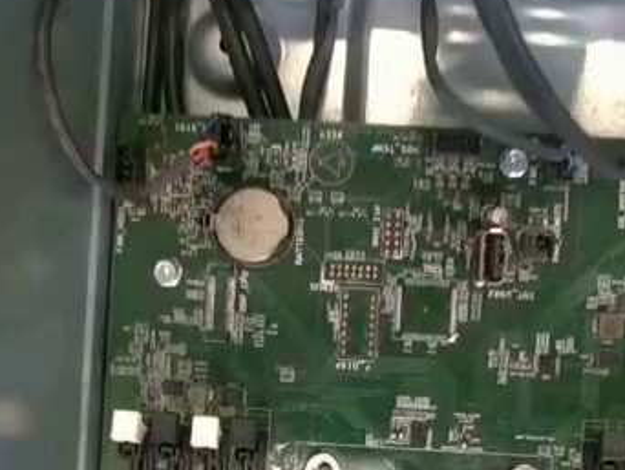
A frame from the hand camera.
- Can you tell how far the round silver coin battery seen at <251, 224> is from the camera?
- 199 mm
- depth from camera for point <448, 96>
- 214 mm
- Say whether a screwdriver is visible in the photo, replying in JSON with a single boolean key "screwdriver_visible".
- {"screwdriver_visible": false}
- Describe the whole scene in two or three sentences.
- A green circuit board full of small electronic components sits inside a grey metal enclosure. A round silver coin battery is mounted in its upper left part, and a row of white and black connectors is at the lower left. Dark cables run across the top, and some of them reach down to the board.
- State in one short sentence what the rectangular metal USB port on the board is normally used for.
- It is normally used to plug in USB devices or cables for data and power.
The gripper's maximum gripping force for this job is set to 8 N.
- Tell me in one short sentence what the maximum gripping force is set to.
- The maximum gripping force is set to 8 N.
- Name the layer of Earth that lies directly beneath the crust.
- The mantle
